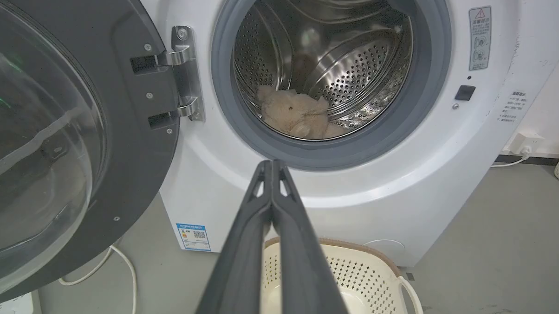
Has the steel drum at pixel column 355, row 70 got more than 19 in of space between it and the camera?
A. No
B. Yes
B.
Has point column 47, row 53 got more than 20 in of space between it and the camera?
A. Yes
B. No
B.
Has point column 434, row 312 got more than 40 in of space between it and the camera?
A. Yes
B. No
B.
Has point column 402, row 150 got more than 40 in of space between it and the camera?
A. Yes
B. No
B.
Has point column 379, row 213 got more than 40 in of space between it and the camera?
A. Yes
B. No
B.
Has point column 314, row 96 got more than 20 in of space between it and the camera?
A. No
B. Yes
B.
